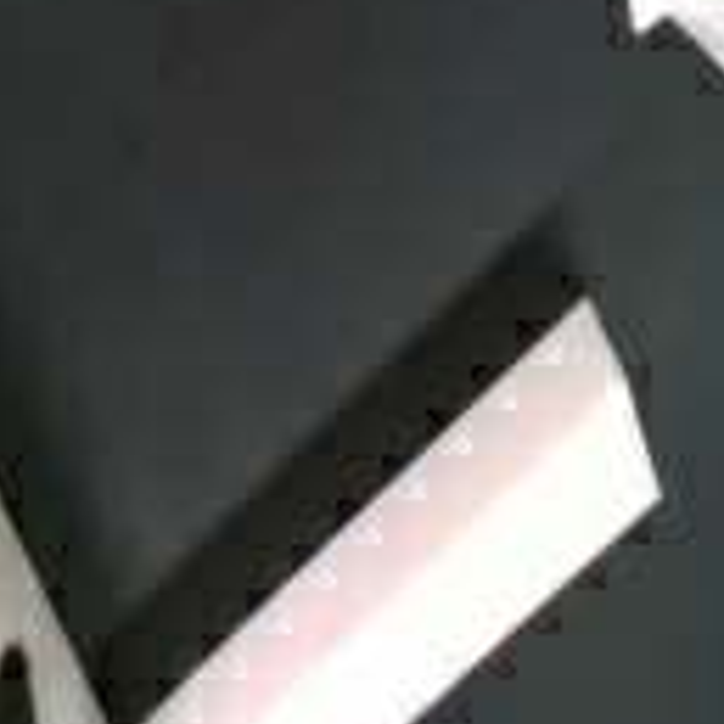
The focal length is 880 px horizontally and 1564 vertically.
* **point (221,249) z distance from camera (inches):** 9.0
* **point (294,356) depth (inches):** 9.3
* **point (70,693) observed depth (inches):** 9.7
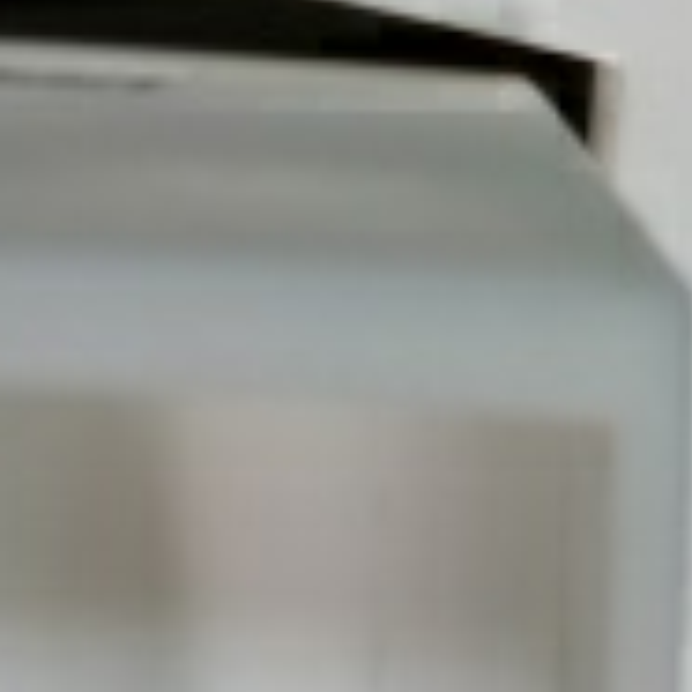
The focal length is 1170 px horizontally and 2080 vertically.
* **point (346,26) z distance from camera (inches):** 6.7
* **point (643,465) depth (inches):** 2.4
* **point (658,18) observed depth (inches):** 5.7
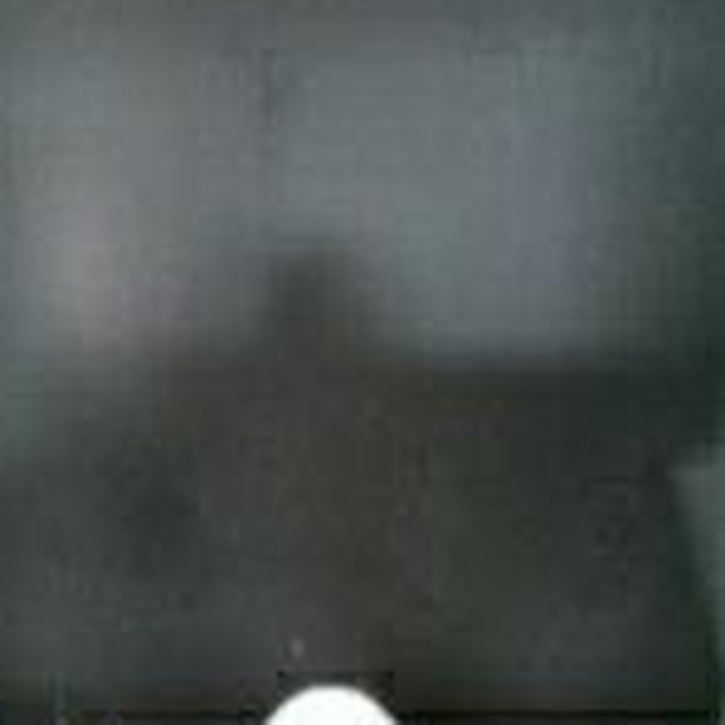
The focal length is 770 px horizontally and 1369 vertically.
* **the black table at (347,255) z distance from camera (inches):** 3.4
* **point (532,323) depth (inches):** 3.6
* **point (717,313) observed depth (inches):** 3.6
